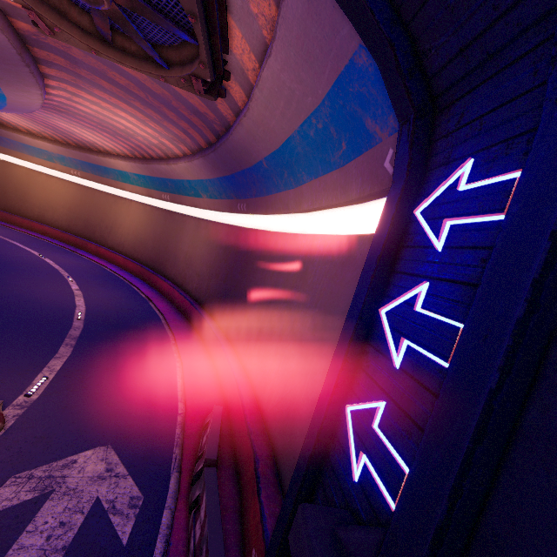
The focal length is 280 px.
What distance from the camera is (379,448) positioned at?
3096 millimetres

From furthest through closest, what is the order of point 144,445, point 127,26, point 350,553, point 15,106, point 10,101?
point 15,106, point 10,101, point 144,445, point 127,26, point 350,553

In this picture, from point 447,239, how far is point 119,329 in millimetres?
17131

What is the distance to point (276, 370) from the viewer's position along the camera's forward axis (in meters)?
9.19

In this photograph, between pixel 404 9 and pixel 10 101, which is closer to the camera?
pixel 404 9

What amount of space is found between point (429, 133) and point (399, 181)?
2.26 ft

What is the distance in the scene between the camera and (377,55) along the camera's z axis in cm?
385

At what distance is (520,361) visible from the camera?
1871mm

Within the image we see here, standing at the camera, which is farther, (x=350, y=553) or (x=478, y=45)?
(x=478, y=45)

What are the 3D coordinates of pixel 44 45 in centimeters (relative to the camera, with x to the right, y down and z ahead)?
(-920, -916, 1096)

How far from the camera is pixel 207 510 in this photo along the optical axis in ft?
19.7

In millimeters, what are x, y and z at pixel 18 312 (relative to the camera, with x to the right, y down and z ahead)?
(-13212, 1704, 14164)

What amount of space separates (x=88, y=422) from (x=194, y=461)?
11.7 feet

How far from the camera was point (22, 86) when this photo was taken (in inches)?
533

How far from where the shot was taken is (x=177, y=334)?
17.3 metres

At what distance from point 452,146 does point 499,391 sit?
285 cm

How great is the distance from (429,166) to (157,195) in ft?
97.6

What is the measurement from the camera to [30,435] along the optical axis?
758cm

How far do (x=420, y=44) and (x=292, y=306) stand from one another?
714 centimetres

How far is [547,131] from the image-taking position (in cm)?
203

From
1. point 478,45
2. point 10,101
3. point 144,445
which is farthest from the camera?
point 10,101

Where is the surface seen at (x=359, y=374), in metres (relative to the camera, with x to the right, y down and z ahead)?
(1.14, 1.35, 3.92)

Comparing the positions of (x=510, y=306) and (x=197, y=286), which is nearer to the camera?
(x=510, y=306)
